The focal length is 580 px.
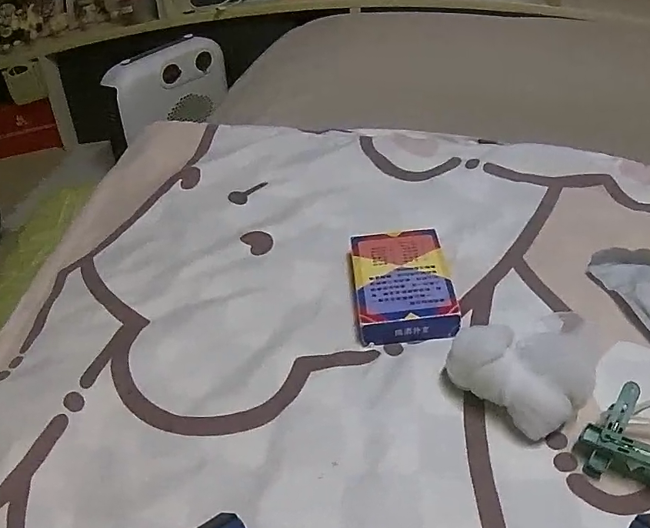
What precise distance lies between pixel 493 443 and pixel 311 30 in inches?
30.33

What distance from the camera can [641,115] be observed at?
600 mm

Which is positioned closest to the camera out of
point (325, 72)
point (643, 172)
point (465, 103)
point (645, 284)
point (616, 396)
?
point (616, 396)

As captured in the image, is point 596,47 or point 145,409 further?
point 596,47

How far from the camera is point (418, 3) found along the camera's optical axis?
0.926m

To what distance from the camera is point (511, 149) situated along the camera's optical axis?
0.487 meters

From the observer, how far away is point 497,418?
28.3 cm

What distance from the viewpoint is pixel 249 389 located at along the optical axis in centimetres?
31.2

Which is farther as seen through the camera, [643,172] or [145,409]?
[643,172]

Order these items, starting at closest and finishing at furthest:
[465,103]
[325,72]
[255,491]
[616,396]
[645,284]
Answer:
[255,491] < [616,396] < [645,284] < [465,103] < [325,72]

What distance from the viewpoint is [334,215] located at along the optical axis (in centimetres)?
43.3

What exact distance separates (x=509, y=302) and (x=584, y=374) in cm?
10.1

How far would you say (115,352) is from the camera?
13.28 inches

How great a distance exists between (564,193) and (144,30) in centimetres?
91.5

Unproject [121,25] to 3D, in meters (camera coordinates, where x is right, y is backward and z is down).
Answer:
(-0.431, -1.061, -0.502)

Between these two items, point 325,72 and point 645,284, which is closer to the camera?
point 645,284

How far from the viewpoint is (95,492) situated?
263mm

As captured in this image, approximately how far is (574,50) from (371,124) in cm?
39.1

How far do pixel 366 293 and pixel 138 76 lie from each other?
2.390 feet

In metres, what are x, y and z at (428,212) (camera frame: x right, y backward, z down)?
(0.076, -0.428, -0.039)

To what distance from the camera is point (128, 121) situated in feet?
2.995

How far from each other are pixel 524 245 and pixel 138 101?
0.740 meters

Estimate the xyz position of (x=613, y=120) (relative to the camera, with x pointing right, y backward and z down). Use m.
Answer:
(0.315, -0.583, -0.178)
